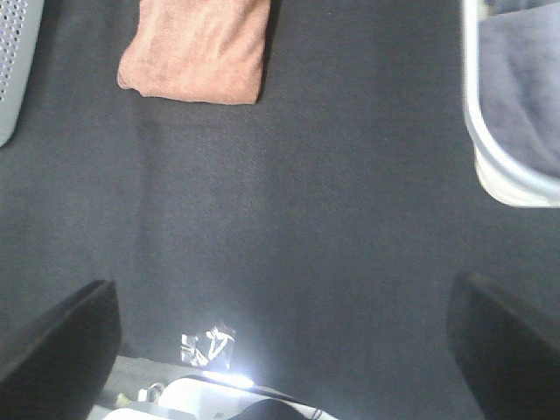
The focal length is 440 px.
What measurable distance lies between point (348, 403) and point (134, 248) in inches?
11.22

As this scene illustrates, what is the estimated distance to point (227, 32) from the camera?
0.472 meters

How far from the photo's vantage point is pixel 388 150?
0.425 meters

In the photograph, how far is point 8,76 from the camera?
0.581m

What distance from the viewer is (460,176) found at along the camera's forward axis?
1.310ft

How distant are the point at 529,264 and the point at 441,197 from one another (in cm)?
8.9

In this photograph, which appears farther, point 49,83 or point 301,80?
point 49,83

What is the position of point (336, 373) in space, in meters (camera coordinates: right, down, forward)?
(0.053, 0.167, 0.413)

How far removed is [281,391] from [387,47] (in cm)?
35.5

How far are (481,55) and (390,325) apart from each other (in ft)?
0.817

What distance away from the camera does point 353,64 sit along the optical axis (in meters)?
0.449

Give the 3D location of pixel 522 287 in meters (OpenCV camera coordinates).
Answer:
(0.204, 0.078, 0.371)

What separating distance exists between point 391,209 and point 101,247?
33.9cm

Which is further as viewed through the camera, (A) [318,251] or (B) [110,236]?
(B) [110,236]

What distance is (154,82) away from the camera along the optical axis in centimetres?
49.4

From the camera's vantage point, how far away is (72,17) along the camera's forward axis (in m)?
0.591

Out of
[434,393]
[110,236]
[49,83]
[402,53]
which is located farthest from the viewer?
[49,83]

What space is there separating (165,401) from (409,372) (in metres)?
0.253

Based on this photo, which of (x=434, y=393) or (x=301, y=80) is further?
(x=301, y=80)

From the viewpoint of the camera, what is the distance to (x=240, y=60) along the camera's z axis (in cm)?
46.9

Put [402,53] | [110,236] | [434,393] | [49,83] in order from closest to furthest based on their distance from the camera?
1. [434,393]
2. [402,53]
3. [110,236]
4. [49,83]

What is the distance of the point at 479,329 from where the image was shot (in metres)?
0.099

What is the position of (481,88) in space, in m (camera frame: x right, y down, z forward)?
(0.169, -0.089, 0.372)
